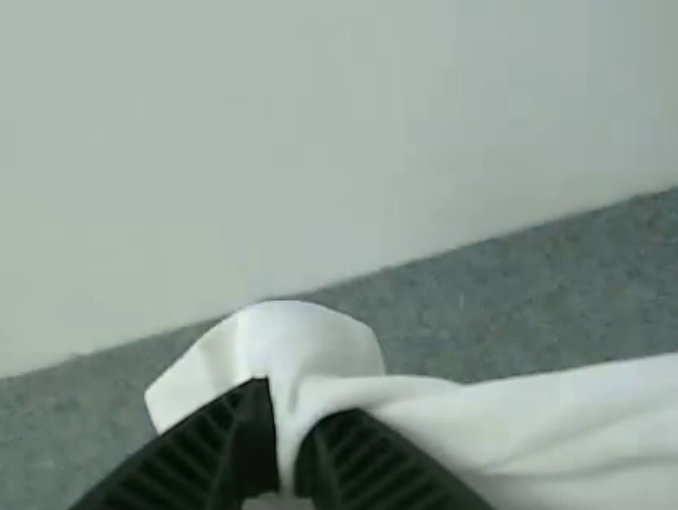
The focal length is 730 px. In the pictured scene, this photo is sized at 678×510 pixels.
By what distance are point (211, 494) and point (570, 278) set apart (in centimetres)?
50.1

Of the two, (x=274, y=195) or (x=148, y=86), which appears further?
(x=274, y=195)

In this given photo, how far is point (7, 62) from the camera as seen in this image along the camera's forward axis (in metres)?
0.48

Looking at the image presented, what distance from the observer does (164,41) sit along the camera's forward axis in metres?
0.49

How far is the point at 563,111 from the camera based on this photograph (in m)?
0.56

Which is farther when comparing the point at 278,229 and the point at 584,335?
the point at 278,229

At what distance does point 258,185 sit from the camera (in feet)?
1.86

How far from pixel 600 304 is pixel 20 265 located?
0.45 metres

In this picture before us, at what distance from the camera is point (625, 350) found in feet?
1.62

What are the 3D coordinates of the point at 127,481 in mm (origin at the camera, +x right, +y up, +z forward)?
(-29, -31, 98)

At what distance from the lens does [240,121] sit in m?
0.53

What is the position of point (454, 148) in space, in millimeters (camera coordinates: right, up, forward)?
(89, 82, 568)

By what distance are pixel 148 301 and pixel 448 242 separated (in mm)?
260

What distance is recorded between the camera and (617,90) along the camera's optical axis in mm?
555

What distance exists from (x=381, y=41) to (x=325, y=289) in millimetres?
217

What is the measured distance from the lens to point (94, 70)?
494 mm

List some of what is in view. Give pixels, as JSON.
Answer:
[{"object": "shirt", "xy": [292, 372]}]

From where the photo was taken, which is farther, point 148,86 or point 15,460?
point 15,460
